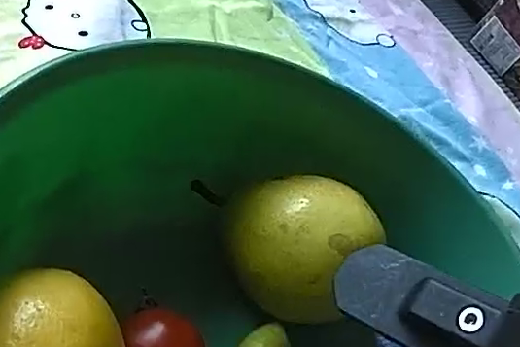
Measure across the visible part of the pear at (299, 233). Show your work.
Physical size ≈ 5.5 cm
Edge pixels: (257, 308), (332, 178)
Apparent size = √((332 - 257)² + (308 - 178)²) = 150 px
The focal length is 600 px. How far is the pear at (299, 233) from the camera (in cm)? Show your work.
Depth = focal length · physical size / apparent size = 600 · 5.5 / 150 = 22.0 cm
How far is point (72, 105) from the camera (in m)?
0.178
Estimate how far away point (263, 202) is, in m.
0.216
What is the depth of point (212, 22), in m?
0.334
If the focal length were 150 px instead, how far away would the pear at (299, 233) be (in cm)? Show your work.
Depth = focal length · physical size / apparent size = 150 · 5.5 / 150 = 5.5 cm
